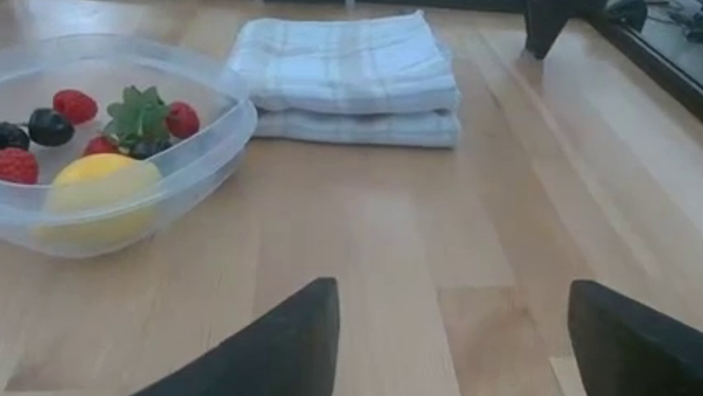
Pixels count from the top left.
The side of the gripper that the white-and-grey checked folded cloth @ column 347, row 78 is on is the left.
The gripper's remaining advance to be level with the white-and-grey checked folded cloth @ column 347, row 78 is 0.295 meters.
